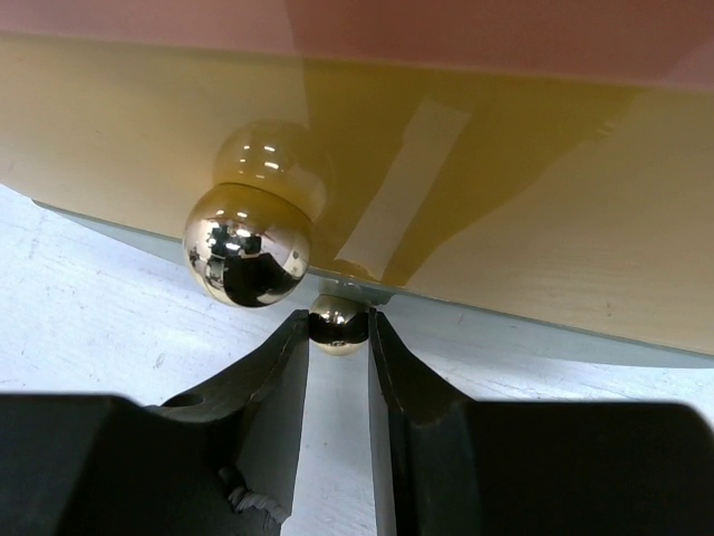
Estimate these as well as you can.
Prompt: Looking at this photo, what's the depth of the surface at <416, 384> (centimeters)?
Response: Estimated at 8.6 cm.

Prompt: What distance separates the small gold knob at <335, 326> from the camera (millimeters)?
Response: Maybe 141 mm.

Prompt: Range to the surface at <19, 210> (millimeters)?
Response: About 276 mm.

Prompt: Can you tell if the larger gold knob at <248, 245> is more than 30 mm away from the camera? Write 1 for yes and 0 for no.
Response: 1

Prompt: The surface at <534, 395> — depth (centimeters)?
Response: The surface at <534, 395> sits about 18.5 cm away.

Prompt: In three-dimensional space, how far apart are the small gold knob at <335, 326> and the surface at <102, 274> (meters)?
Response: It's about 0.177 m.

